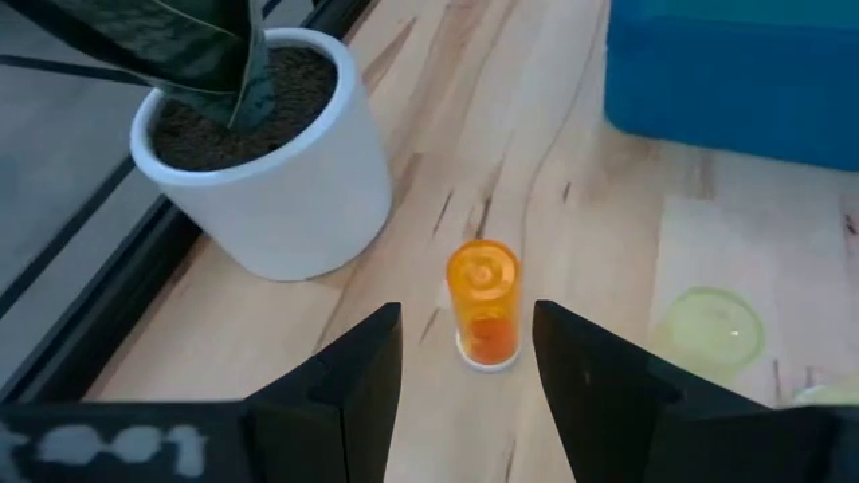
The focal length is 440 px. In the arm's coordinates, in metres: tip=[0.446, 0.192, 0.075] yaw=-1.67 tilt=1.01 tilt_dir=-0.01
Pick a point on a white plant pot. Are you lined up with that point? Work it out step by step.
White plant pot: at (262, 169)
Going straight down, the gripper lands at: (488, 409)
Offset right in the image ≈ -0.071 m
Offset up in the image ≈ 0.062 m
Image right, in the arm's axes = (cos(yaw), sin(yaw)) = (cos(-1.67), sin(-1.67)) = (-0.099, -0.995)
Image up, in the arm's axes = (-sin(yaw), cos(yaw)) = (0.995, -0.099)
Move = offset right * image right + offset up * image up = -0.071 * (-0.099, -0.995) + 0.062 * (0.995, -0.099) = (0.069, 0.065) m
Goal = tip + move = (0.446, 0.192) + (0.069, 0.065) = (0.515, 0.257) m
Distance to move = sqrt(0.069^2 + 0.065^2) = 0.095 m
Lined up (within 0.02 m)? 0.095 >= 0.02, so no
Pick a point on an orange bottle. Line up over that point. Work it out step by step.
Orange bottle: at (485, 302)
Going straight down, the gripper lands at: (488, 409)
Offset right in the image ≈ 0.002 m
Offset up in the image ≈ 0.016 m
Image right, in the arm's axes = (cos(yaw), sin(yaw)) = (cos(-1.67), sin(-1.67)) = (-0.099, -0.995)
Image up, in the arm's axes = (-sin(yaw), cos(yaw)) = (0.995, -0.099)
Move = offset right * image right + offset up * image up = 0.002 * (-0.099, -0.995) + 0.016 * (0.995, -0.099) = (0.016, -0.004) m
Goal = tip + move = (0.446, 0.192) + (0.016, -0.004) = (0.462, 0.188) m
Distance to move = sqrt(0.016^2 + (-0.004)^2) = 0.016 m
Lined up before moving (within 0.02 m)? 0.016 < 0.02, so yes
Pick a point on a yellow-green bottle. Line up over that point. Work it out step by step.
Yellow-green bottle: at (709, 330)
Going straight down, the gripper lands at: (488, 409)
Offset right in the image ≈ 0.089 m
Offset up in the image ≈ 0.026 m
Image right, in the arm's axes = (cos(yaw), sin(yaw)) = (cos(-1.67), sin(-1.67)) = (-0.099, -0.995)
Image up, in the arm's axes = (-sin(yaw), cos(yaw)) = (0.995, -0.099)
Move = offset right * image right + offset up * image up = 0.089 * (-0.099, -0.995) + 0.026 * (0.995, -0.099) = (0.017, -0.091) m
Goal = tip + move = (0.446, 0.192) + (0.017, -0.091) = (0.463, 0.101) m
Distance to move = sqrt(0.017^2 + (-0.091)^2) = 0.093 m
Lined up before moving (within 0.02 m)? 0.093 >= 0.02, so no
